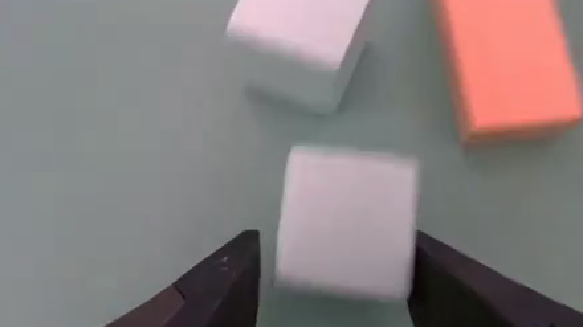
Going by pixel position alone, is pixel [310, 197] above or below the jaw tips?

above

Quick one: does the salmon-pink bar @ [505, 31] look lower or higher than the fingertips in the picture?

higher

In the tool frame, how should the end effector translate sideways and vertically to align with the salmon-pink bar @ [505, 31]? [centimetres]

5.0 cm right, then 5.4 cm up

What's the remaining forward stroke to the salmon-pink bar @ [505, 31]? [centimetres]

~3.0 cm

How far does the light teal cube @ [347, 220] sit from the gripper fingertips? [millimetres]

~18 mm

